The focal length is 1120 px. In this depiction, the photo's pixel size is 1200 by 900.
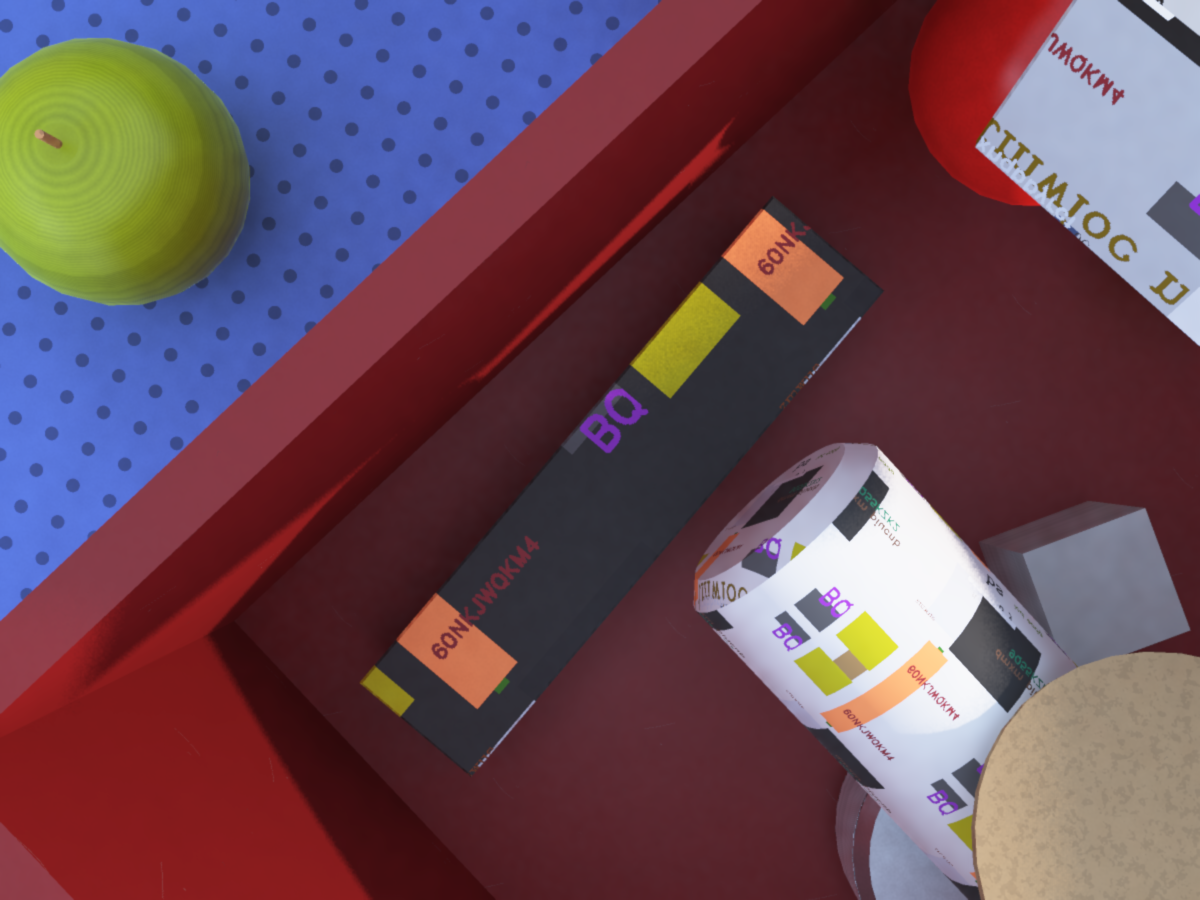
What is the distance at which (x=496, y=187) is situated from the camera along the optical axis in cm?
21.1

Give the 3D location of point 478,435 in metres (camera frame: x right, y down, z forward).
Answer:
(-0.041, -0.005, 0.379)

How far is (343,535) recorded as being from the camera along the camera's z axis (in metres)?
0.379

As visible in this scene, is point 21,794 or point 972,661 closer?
point 21,794

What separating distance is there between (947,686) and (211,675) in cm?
20.9

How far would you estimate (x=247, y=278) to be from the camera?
38.1 centimetres

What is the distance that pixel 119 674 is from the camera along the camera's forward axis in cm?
28.4

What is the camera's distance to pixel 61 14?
1.247 ft

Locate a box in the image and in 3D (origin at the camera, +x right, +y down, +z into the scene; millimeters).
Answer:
(622,486), at (7, 11, 340)

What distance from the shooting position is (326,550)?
37.9 centimetres

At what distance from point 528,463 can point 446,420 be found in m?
0.031

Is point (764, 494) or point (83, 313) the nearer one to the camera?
point (764, 494)

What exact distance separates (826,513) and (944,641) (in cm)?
4.3

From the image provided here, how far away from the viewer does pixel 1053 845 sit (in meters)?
0.262

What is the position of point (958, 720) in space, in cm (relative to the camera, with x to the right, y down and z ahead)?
(8.8, 6.6, 27.5)

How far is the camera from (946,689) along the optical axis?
0.275 metres

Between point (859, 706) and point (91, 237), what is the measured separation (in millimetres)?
244

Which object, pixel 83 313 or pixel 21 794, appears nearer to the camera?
pixel 21 794
